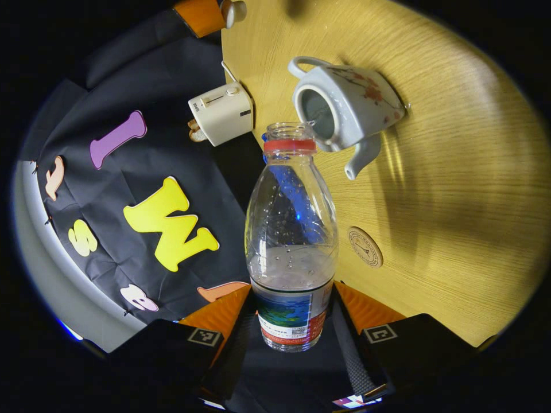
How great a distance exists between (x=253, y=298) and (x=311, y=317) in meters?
0.047

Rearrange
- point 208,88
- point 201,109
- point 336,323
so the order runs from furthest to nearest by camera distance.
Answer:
point 208,88 → point 201,109 → point 336,323

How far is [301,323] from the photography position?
0.348ft

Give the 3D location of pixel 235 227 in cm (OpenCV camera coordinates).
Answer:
(-13.8, 8.0, 60.8)

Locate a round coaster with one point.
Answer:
(365,246)

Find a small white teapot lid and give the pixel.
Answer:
(235, 11)

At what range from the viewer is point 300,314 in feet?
0.341

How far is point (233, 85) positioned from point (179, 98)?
1.027 ft

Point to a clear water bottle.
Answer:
(291,229)

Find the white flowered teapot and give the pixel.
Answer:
(341, 109)

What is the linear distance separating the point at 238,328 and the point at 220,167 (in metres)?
0.573

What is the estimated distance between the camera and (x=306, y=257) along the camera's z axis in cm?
10.0

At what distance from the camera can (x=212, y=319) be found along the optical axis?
0.088m

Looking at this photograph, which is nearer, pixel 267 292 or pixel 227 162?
pixel 267 292

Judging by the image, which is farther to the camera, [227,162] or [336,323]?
[227,162]

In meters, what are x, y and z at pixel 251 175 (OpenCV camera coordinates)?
(-0.081, -0.116, 0.603)

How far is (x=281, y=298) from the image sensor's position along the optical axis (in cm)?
10.3

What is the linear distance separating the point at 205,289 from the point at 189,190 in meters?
0.440

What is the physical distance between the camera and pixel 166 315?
2.040 ft

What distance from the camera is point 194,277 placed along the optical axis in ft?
2.016

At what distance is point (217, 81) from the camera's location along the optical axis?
1.624 feet
